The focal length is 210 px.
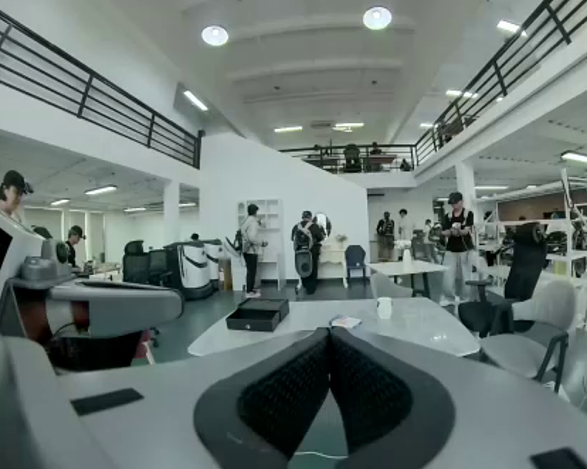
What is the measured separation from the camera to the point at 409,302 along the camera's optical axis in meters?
1.128

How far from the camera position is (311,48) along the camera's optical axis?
486.7 centimetres

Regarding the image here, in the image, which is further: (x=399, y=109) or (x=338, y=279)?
(x=399, y=109)

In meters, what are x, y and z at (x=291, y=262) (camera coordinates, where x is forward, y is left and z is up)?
(4.748, 0.053, -0.630)

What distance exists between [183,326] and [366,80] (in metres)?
8.036

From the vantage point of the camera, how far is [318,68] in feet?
18.260

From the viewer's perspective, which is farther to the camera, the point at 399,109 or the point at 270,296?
the point at 399,109

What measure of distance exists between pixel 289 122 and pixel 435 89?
576.5cm

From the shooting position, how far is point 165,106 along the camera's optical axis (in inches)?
165.49

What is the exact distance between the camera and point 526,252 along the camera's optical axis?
1057 millimetres

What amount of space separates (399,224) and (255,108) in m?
6.777

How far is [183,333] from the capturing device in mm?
2535

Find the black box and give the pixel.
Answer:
(258, 315)

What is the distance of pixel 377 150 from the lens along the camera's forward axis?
6137 millimetres

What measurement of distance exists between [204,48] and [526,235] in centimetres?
773.4

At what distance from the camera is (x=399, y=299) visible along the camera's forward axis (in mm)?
1197

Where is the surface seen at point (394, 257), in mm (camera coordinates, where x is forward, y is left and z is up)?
(6233, -3172, -749)

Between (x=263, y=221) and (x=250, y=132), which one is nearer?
(x=263, y=221)

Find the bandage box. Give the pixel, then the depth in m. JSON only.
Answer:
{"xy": [342, 320], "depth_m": 1.014}
